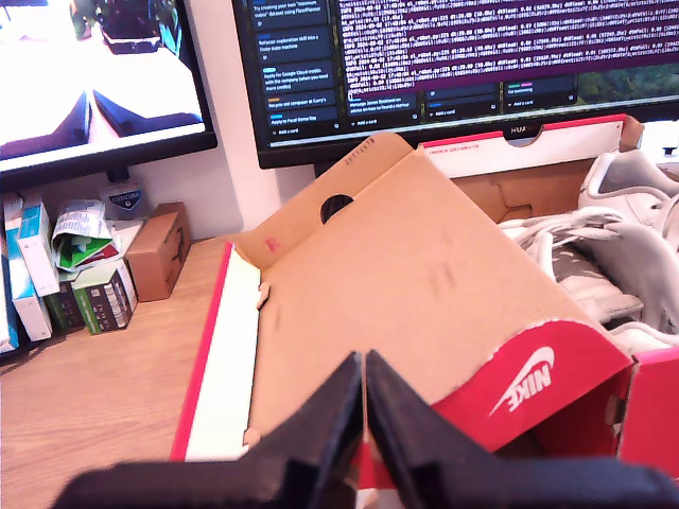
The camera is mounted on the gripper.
Which has the larger distance to the camera, the surface at column 46, row 277 or the surface at column 559, row 313?
Of the surface at column 46, row 277 and the surface at column 559, row 313, the camera is farther from the surface at column 46, row 277.
Which has the larger distance to the camera, the surface at column 379, row 196 or the surface at column 435, row 318?
Of the surface at column 379, row 196 and the surface at column 435, row 318, the camera is farther from the surface at column 379, row 196.
Which has the larger distance to the camera, the surface at column 536, row 305 or the surface at column 320, row 246?
Of the surface at column 536, row 305 and the surface at column 320, row 246, the camera is farther from the surface at column 320, row 246.
Now find how far the surface at column 46, row 277 is from the surface at column 435, row 318.
Going straight from the surface at column 435, row 318 to the surface at column 46, row 277 covers 330mm.
Where along the depth axis is the surface at column 299, row 188, counting from the camera?
In camera coordinates, the surface at column 299, row 188 has a depth of 604mm.
In the actual world, the surface at column 379, row 196 is how far from the surface at column 320, row 246?
Going straight from the surface at column 379, row 196 to the surface at column 320, row 246 covers 69mm.
